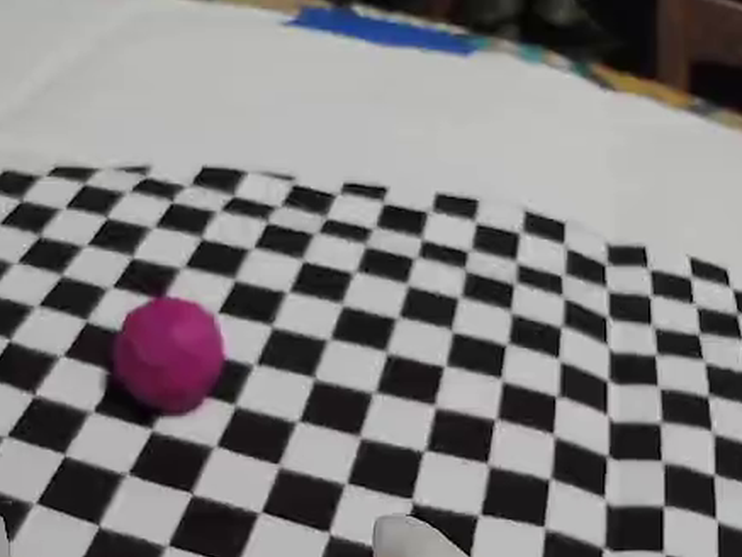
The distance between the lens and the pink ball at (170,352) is 10.5 inches.
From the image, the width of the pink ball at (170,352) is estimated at 1.3 inches.
